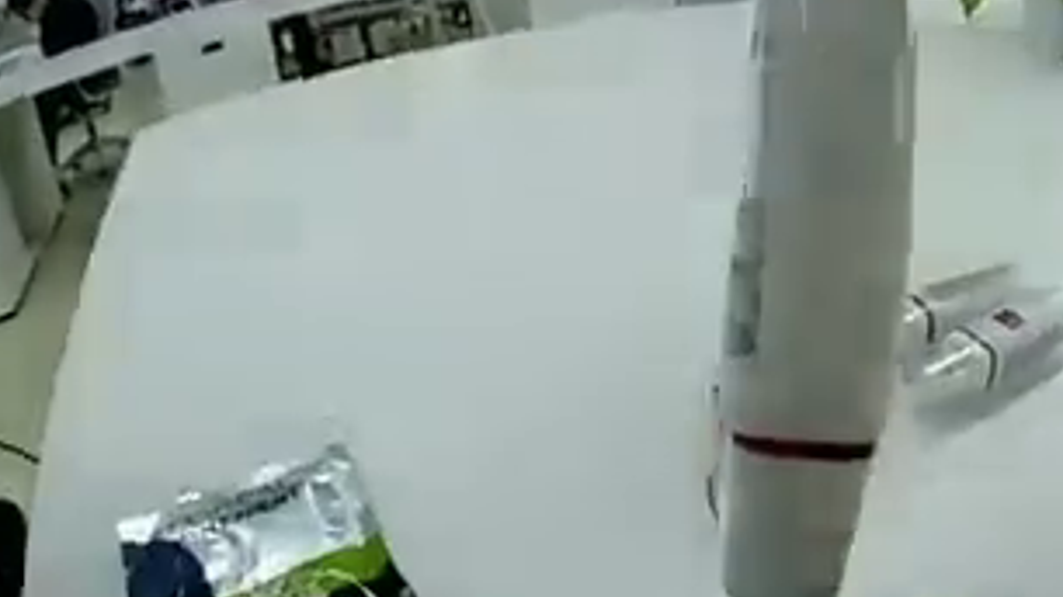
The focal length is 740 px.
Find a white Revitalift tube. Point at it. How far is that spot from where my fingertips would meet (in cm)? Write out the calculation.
Where the fingertips would meet: at (600, 580), depth ≈ 12.4 cm
White Revitalift tube: at (825, 220), depth ≈ 10.1 cm
Forward = object depth - fingertip depth = 10.1 - 12.4 = -2.3 cm
Right of the fingertips ≈ 3.2 cm
Down from the fingertips ≈ -6.1 cm
Distance = sqrt(forward^2 + right^2 + down^2) = sqrt((-2.3)^2 + 3.2^2 + (-6.1)^2) = 7.3 cm
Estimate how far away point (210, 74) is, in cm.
201.6
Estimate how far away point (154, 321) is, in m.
0.437
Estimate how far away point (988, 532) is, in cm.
25.7
